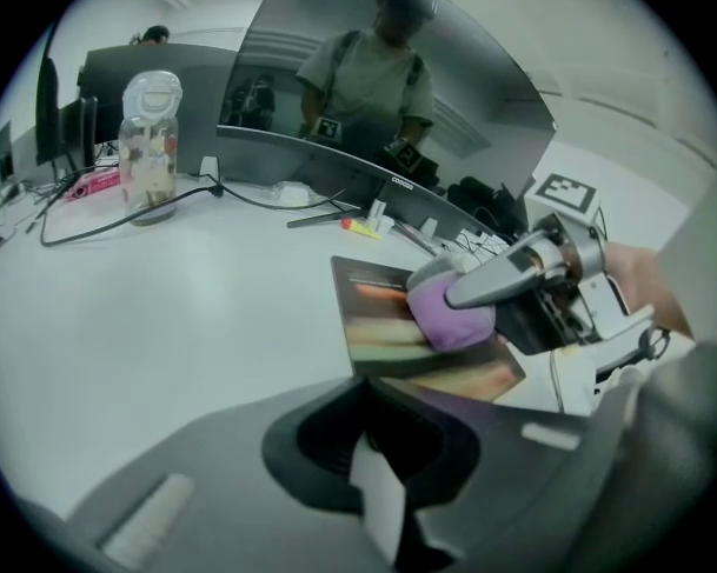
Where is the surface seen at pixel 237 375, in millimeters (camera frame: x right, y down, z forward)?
(-73, 54, 88)

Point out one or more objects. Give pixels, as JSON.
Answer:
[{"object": "clear jar", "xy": [151, 148]}]

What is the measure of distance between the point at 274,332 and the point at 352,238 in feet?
0.691

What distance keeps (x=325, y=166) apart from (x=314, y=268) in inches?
9.15

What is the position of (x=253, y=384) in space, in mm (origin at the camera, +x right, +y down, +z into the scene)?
(-63, 58, 89)

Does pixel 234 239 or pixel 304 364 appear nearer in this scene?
pixel 304 364

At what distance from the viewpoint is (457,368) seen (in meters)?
0.148

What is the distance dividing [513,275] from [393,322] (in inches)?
4.38

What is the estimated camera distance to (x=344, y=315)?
0.153 m

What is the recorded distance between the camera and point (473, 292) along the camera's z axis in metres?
0.131

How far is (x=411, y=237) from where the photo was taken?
370 mm

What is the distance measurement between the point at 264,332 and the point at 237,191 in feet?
1.096

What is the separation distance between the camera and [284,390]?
0.307 feet

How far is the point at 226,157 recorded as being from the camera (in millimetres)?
271

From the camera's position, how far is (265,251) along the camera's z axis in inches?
7.33

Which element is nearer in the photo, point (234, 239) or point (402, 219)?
point (234, 239)

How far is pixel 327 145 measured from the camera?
22.6 cm

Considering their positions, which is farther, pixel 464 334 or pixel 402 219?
pixel 402 219
